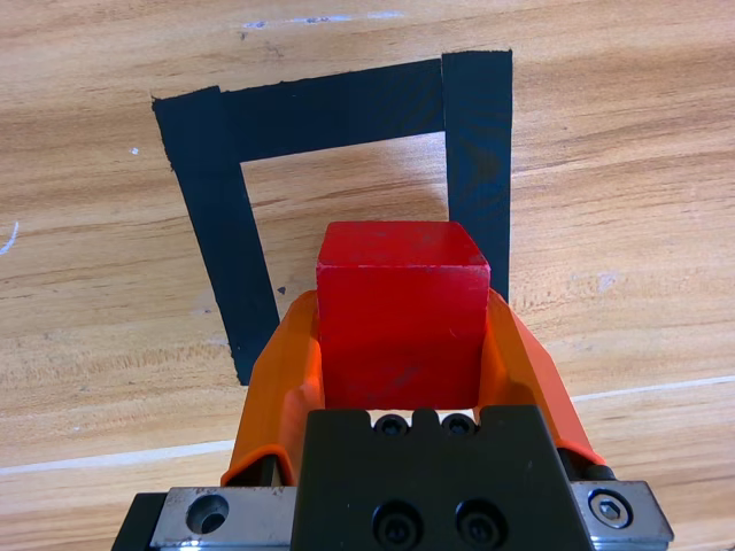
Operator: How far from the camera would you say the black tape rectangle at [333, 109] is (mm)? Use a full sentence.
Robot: The range from the camera to the black tape rectangle at [333, 109] is 131 mm.
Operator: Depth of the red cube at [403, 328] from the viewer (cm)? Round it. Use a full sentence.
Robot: Measured from the camera, the red cube at [403, 328] is 11 cm away.
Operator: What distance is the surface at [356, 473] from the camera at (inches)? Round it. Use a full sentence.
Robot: The surface at [356, 473] lies at roughly 3 in from the camera.
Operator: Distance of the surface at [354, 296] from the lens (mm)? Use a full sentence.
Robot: The depth of the surface at [354, 296] is 109 mm.
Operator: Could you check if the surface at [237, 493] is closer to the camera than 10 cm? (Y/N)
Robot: Y
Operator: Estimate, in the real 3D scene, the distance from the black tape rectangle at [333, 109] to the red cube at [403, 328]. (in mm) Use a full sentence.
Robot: The Euclidean distance from the black tape rectangle at [333, 109] to the red cube at [403, 328] measures 67 mm.
